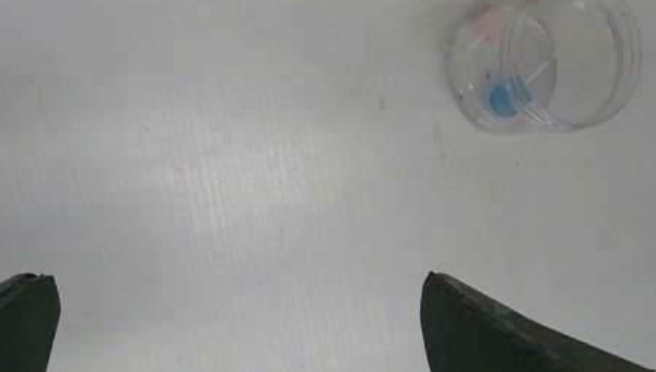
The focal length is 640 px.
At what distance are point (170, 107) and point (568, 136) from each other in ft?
0.864

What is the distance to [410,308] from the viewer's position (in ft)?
1.331

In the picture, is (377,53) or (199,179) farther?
(377,53)

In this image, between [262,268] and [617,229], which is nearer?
[262,268]

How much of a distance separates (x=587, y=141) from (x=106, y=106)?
0.313 meters

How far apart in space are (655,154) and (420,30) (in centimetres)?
19.5

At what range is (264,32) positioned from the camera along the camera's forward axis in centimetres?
36.7

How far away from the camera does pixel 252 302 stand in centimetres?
36.8

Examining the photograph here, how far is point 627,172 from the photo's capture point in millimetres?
461

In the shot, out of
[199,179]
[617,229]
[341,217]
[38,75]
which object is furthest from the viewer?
[617,229]

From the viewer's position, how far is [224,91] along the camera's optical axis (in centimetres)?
35.9

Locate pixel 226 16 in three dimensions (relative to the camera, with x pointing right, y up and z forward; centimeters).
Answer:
(-5.8, 9.5, 35.9)

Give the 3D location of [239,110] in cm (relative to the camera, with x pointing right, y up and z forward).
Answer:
(-5.1, 4.3, 36.3)

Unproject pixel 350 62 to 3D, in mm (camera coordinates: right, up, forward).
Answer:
(12, 73, 386)

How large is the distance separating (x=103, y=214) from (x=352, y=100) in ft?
0.526

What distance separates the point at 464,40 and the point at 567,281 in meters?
0.176

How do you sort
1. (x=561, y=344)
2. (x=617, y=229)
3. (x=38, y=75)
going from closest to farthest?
1. (x=561, y=344)
2. (x=38, y=75)
3. (x=617, y=229)

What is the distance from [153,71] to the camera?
1.129 ft

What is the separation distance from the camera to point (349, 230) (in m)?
0.389

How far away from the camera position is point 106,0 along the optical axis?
1.097 ft

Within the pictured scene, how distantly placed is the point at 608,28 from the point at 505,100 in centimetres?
7.4

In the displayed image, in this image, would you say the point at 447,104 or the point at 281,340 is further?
the point at 447,104

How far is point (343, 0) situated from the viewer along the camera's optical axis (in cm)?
38.4
